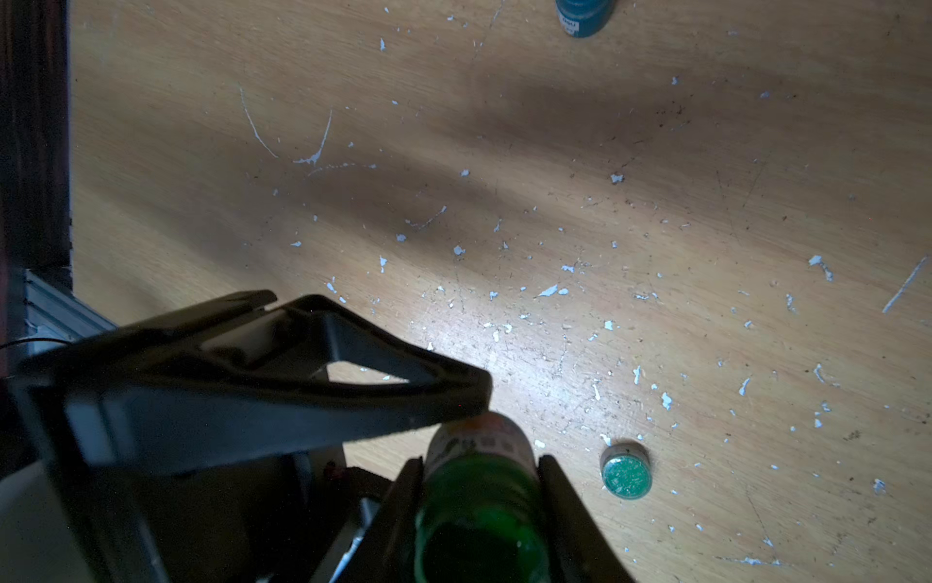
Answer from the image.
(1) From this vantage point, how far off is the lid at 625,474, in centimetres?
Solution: 23 cm
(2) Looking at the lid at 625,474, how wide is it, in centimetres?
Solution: 3 cm
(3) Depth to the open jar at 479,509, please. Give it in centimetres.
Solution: 7 cm
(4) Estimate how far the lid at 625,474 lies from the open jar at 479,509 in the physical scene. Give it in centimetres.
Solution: 21 cm
